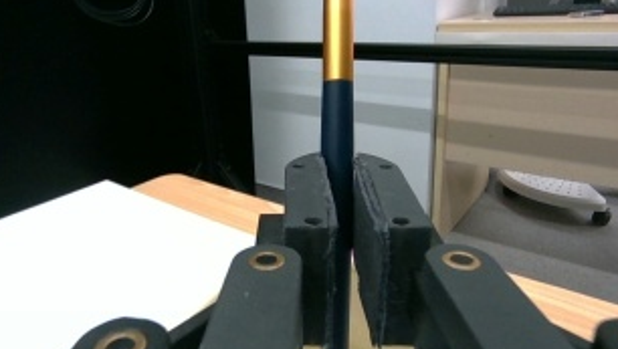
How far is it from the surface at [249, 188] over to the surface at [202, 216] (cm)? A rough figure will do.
The surface at [249, 188] and the surface at [202, 216] are 114 centimeters apart.
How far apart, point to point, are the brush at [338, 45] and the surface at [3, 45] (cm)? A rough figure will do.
The actual distance between the brush at [338, 45] and the surface at [3, 45] is close to 133 centimeters.
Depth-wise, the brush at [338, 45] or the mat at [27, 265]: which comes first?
Between the brush at [338, 45] and the mat at [27, 265], the lens is nearest to the brush.
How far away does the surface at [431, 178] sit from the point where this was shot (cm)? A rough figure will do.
The estimated depth of the surface at [431, 178] from the camera is 139 centimeters.
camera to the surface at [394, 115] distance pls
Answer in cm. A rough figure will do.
From the lens, the surface at [394, 115] is about 140 centimeters away.
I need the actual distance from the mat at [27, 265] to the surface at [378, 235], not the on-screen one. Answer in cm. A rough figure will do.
The mat at [27, 265] and the surface at [378, 235] sit about 40 centimeters from each other.
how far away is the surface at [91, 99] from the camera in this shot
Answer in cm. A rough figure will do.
The distance from the camera to the surface at [91, 99] is 131 centimeters.
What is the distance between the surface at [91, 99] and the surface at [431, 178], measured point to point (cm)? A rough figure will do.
Measured in 3D, the distance from the surface at [91, 99] to the surface at [431, 178] is 107 centimeters.
